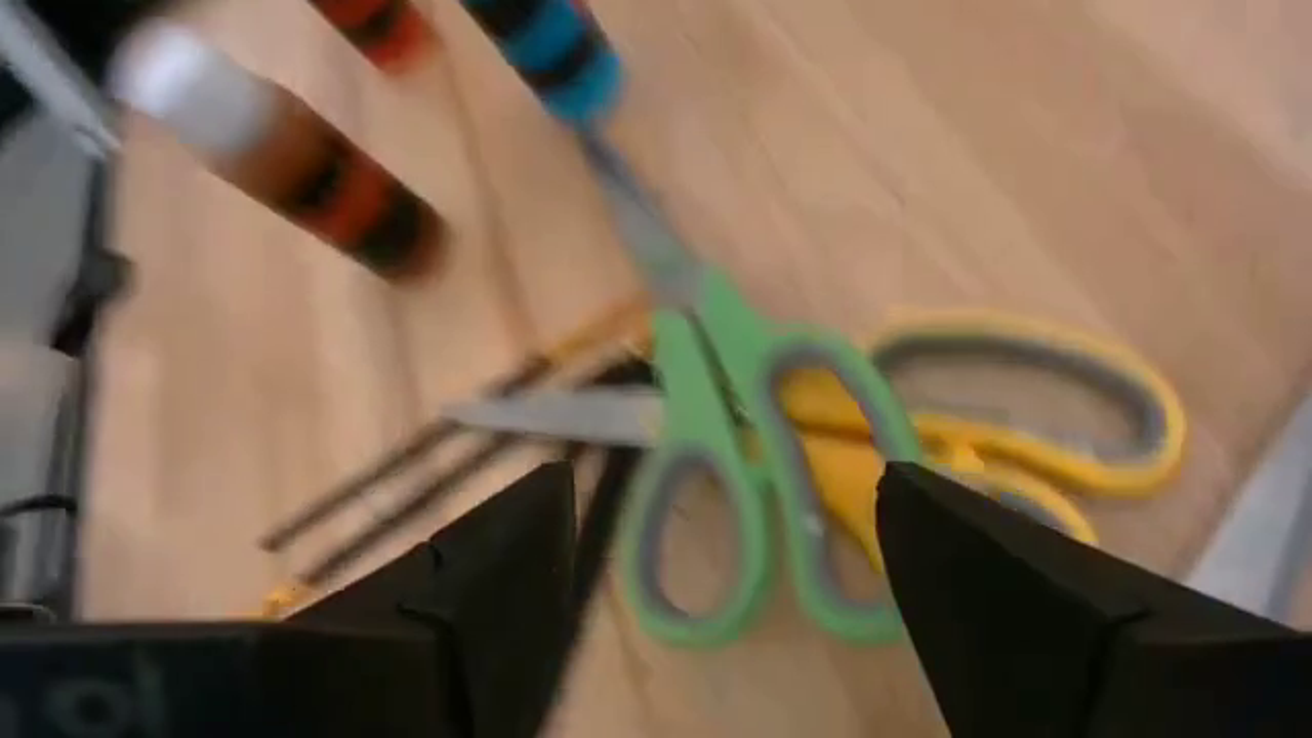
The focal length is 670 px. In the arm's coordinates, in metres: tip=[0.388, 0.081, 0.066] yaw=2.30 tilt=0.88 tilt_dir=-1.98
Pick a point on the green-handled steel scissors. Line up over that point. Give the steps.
Green-handled steel scissors: pixel (718, 462)
Going straight down, the gripper lands at: (813, 538)
Error right in the image ≈ -0.020 m
Error up in the image ≈ 0.019 m
Image right, in the arm's axes = (cos(yaw), sin(yaw)) = (cos(2.30), sin(2.30)) = (-0.666, 0.746)
Image up, in the arm's axes = (-sin(yaw), cos(yaw)) = (-0.746, -0.666)
Move = error right * image right + error up * image up = -0.020 * (-0.666, 0.746) + 0.019 * (-0.746, -0.666) = (-0.001, -0.028) m
New position = tip + move = (0.388, 0.081) + (-0.001, -0.028) = (0.387, 0.053) m
Length of the move = sqrt((-0.001)^2 + (-0.028)^2) = 0.028 m
Lined up to begin with (within 0.02 m)? 0.028 >= 0.02, so no
